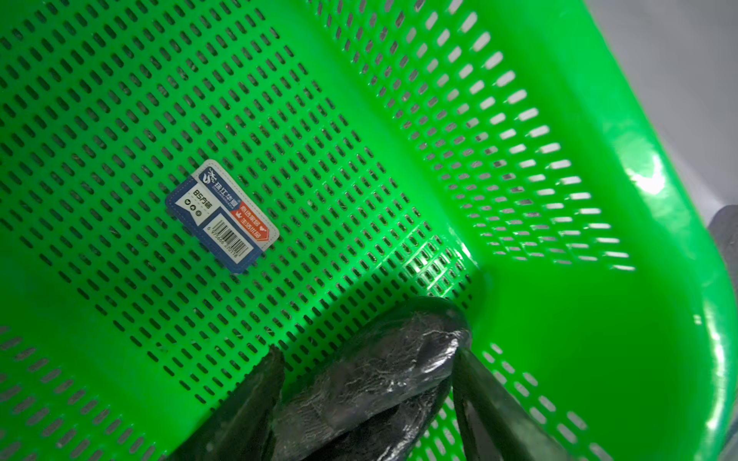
### Estimate the distance from the camera to the spot at pixel (573,395).
11.9 centimeters.

### Depth to the spot at pixel (158,263), please.
14.2 centimeters.

### Could you estimate how far the spot at pixel (327,120) is from the camera?
15.6 centimeters.

### Is the separation between the spot at pixel (223,48) and the camera under 10 centimeters?
No.

